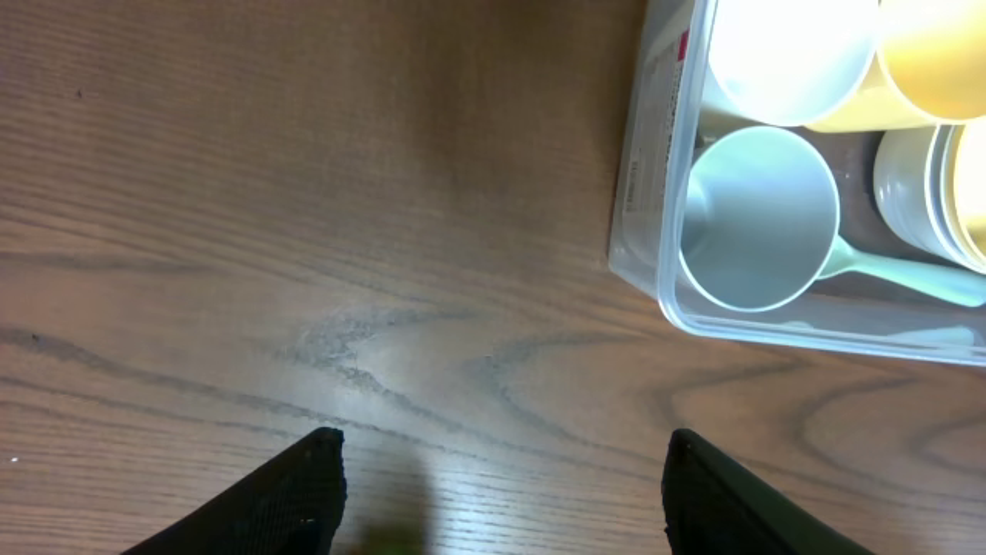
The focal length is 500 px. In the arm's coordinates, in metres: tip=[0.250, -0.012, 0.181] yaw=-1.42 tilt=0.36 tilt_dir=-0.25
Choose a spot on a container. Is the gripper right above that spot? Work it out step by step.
Container: pixel (857, 315)
Spot straight below the gripper: (445, 296)
Gap right in the picture ≈ 0.259 m
Gap up in the picture ≈ -0.014 m
Picture right, in the arm's axes = (cos(yaw), sin(yaw)) = (cos(-1.42), sin(-1.42)) = (0.150, -0.989)
Picture up, in the arm's axes = (-sin(yaw), cos(yaw)) = (0.989, 0.150)
Move = gap right · picture right + gap up · picture up = 0.259 · (0.150, -0.989) + (-0.014) · (0.989, 0.150) = (0.025, -0.258) m
Target = tip + move = (0.250, -0.012) + (0.025, -0.258) = (0.275, -0.270) m
Distance to move = √(0.025² + (-0.258)²) = 0.259 m
Lined up (within 0.02 m)? 0.259 ≥ 0.02, so no
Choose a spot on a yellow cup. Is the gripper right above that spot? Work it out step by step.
Yellow cup: pixel (922, 90)
Spot straight below the gripper: (445, 296)
Gap right in the picture ≈ 0.212 m
Gap up in the picture ≈ 0.104 m
Picture right, in the arm's axes = (cos(yaw), sin(yaw)) = (cos(-1.42), sin(-1.42)) = (0.150, -0.989)
Picture up, in the arm's axes = (-sin(yaw), cos(yaw)) = (0.989, 0.150)
Move = gap right · picture right + gap up · picture up = 0.212 · (0.150, -0.989) + 0.104 · (0.989, 0.150) = (0.135, -0.194) m
Target = tip + move = (0.250, -0.012) + (0.135, -0.194) = (0.385, -0.206) m
Distance to move = √(0.135² + (-0.194)²) = 0.236 m
Lined up (within 0.02 m)? 0.236 ≥ 0.02, so no
